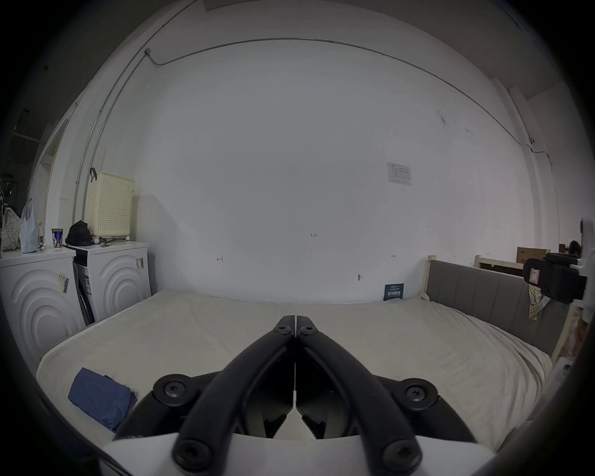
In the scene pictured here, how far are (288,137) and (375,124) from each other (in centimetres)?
72.4

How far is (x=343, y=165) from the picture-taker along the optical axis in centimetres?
115.1

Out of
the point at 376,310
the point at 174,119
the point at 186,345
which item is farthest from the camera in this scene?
the point at 174,119

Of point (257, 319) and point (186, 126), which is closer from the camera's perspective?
point (257, 319)

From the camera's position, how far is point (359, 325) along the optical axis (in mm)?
801

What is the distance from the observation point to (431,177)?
46.21 inches

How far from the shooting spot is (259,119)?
3.662ft

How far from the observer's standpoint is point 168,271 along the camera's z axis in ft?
3.724

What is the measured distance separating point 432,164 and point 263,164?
1433 millimetres

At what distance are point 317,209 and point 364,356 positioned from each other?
35.09 inches

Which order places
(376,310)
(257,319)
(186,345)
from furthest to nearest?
(376,310)
(257,319)
(186,345)

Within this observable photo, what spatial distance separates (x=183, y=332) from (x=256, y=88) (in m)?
1.739

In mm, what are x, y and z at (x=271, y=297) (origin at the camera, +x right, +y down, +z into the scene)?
(-183, 403, 1153)

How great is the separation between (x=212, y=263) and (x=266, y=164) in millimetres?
789

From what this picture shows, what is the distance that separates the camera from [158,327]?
563 millimetres

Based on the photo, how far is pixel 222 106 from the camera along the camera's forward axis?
109.8 centimetres

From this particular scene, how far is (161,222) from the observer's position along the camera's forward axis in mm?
1126

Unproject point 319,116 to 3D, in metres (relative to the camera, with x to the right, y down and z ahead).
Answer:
(0.164, -0.937, 1.129)

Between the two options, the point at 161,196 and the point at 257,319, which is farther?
the point at 161,196

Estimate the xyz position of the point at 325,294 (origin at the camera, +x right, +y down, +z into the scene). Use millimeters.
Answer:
(188, 380, 1164)

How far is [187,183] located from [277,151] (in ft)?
2.347

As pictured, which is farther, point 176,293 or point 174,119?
point 174,119

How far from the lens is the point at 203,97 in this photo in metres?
1.083
